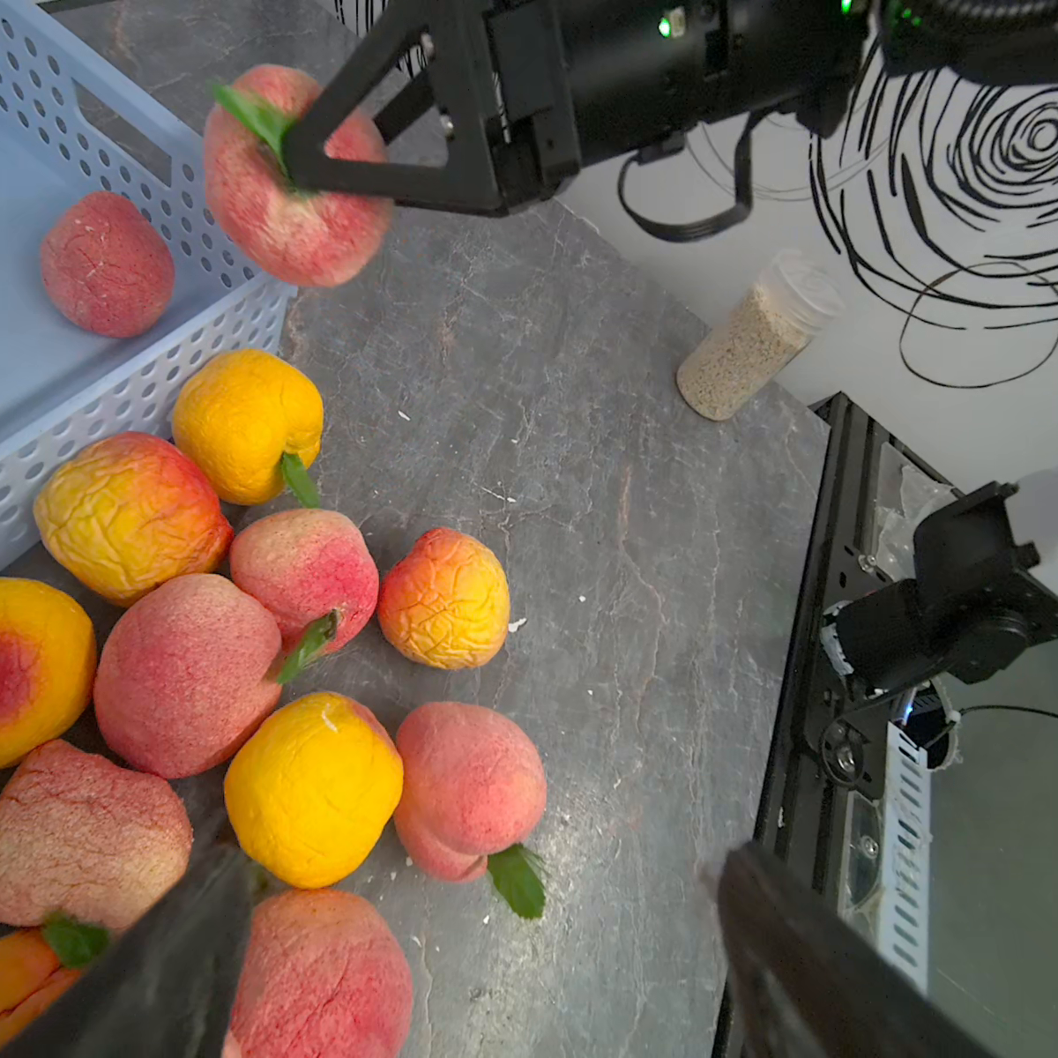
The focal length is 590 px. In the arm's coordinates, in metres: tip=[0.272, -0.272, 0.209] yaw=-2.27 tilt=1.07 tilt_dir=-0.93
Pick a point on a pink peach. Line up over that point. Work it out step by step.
Pink peach: pixel (324, 976)
Where the gripper would land: (323, 900)
Offset right in the picture ~ 0.000 m
Offset up in the picture ~ -0.021 m
Picture right, in the arm's axes = (cos(yaw), sin(yaw)) = (cos(-2.27), sin(-2.27)) = (-0.644, -0.765)
Picture up, in the arm's axes = (-sin(yaw), cos(yaw)) = (0.765, -0.644)
Move = offset right * picture right + offset up * picture up = 0.000 * (-0.644, -0.765) + (-0.021) * (0.765, -0.644) = (-0.016, 0.014) m
Target = tip + move = (0.272, -0.272) + (-0.016, 0.014) = (0.256, -0.258) m
Distance to move = sqrt((-0.016)**2 + 0.014**2) = 0.021 m
Lined up already (within 0.02 m)? 0.021 >= 0.02, so no
